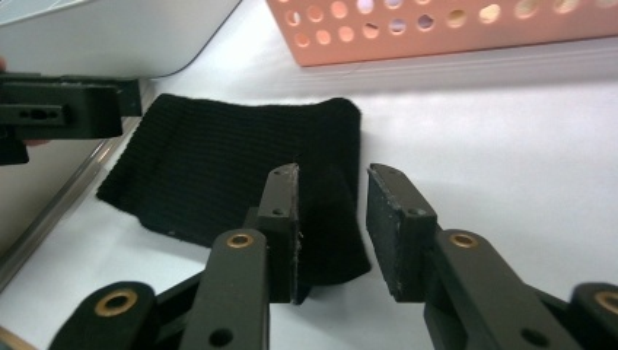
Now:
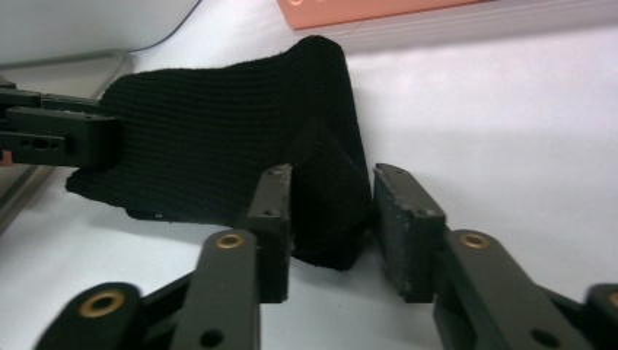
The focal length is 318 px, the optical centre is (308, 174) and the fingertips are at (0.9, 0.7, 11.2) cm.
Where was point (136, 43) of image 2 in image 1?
[158, 70]
